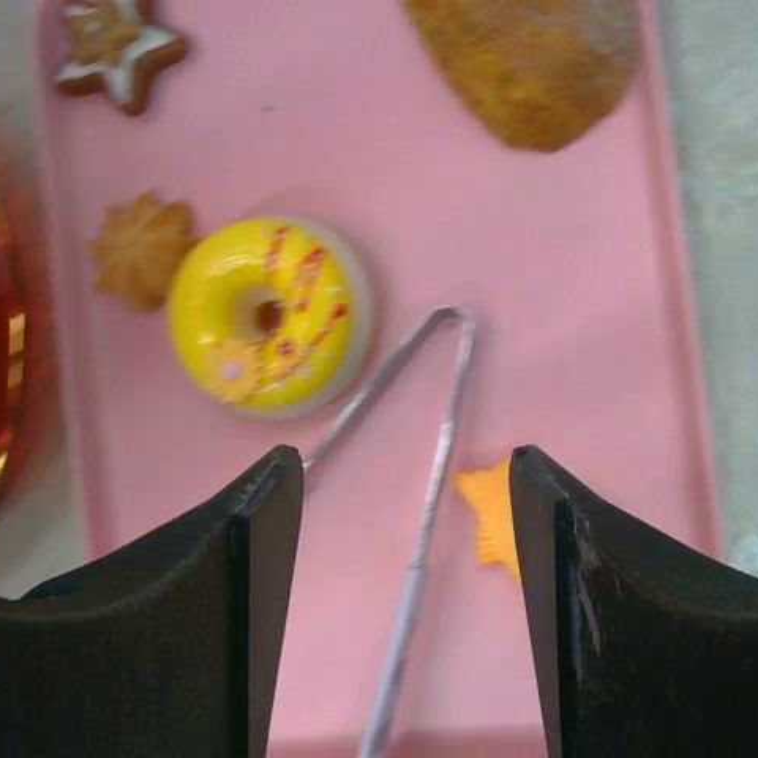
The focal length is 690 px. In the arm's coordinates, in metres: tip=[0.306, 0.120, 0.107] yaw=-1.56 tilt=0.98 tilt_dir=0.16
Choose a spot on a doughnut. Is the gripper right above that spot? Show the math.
Doughnut: pixel (272, 315)
Spot straight below the gripper: (463, 452)
Error right in the picture ≈ -0.059 m
Error up in the picture ≈ 0.045 m
Picture right, in the arm's axes = (cos(yaw), sin(yaw)) = (cos(-1.56), sin(-1.56)) = (0.011, -1.000)
Picture up, in the arm's axes = (-sin(yaw), cos(yaw)) = (1.000, 0.011)
Move = error right × picture right + error up × picture up = -0.059 × (0.011, -1.000) + 0.045 × (1.000, 0.011) = (0.044, 0.059) m
Goal = tip + move = (0.306, 0.120) + (0.044, 0.059) = (0.350, 0.179) m
Distance to move = √(0.044² + 0.059²) = 0.074 m
Lined up (within 0.02 m)? 0.074 ≥ 0.02, so no
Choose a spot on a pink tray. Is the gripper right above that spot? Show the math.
Pink tray: pixel (308, 122)
Spot straight below the gripper: (463, 452)
Error right in the picture ≈ -0.054 m
Error up in the picture ≈ 0.119 m
Picture right, in the arm's axes = (cos(yaw), sin(yaw)) = (cos(-1.56), sin(-1.56)) = (0.011, -1.000)
Picture up, in the arm's axes = (-sin(yaw), cos(yaw)) = (1.000, 0.011)
Move = error right × picture right + error up × picture up = -0.054 × (0.011, -1.000) + 0.119 × (1.000, 0.011) = (0.118, 0.055) m
Goal = tip + move = (0.306, 0.120) + (0.118, 0.055) = (0.424, 0.175) m
Distance to move = √(0.118² + 0.055²) = 0.130 m
Lined up (within 0.02 m)? 0.130 ≥ 0.02, so no
